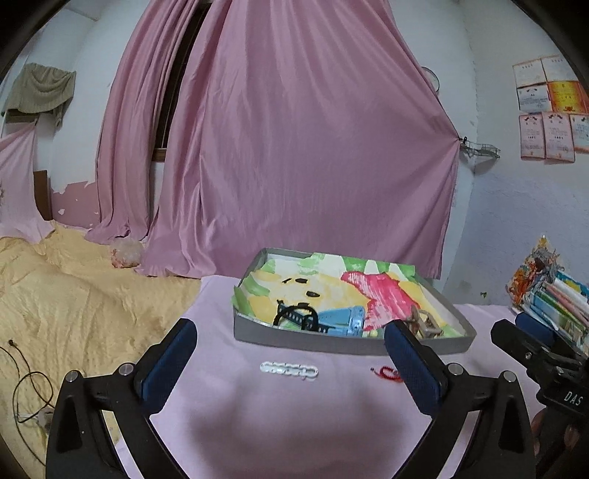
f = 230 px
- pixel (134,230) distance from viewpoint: 1183 mm
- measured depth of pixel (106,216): 1219 mm
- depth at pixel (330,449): 128 mm
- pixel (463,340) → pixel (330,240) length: 878 mm
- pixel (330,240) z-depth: 1088 mm
